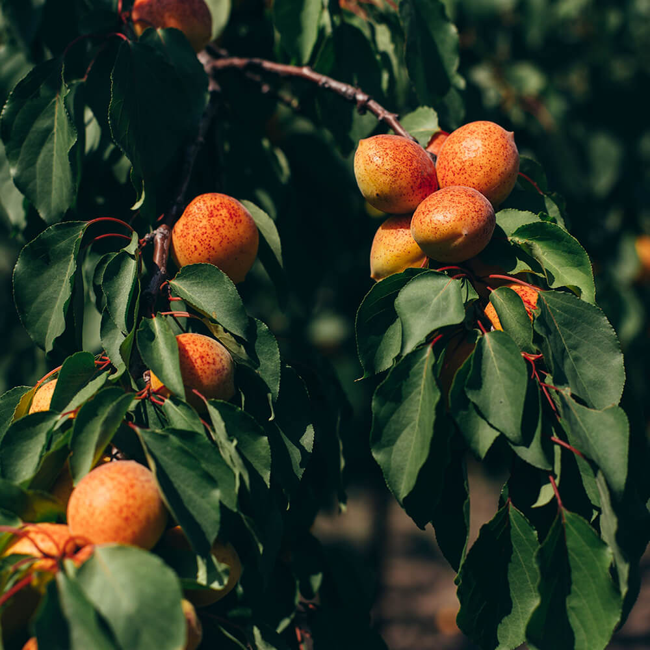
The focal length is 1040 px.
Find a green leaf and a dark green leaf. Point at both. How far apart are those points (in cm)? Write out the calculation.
Green leaf: at (404, 421), depth ≈ 52.0 cm
Dark green leaf: at (47, 281), depth ≈ 57.1 cm
Difference across the image ≈ 20.6 cm
Depth difference = 57.1 − 52.0 = 5.1 cm
Straight-line distance = √(difference across the image² + depth difference²) = √(20.6² + 5.1²) = 21.2 cm
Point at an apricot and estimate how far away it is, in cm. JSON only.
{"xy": [118, 506], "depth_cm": 47.0}
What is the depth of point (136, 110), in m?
0.59
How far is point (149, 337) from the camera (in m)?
0.52
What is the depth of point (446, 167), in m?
0.60
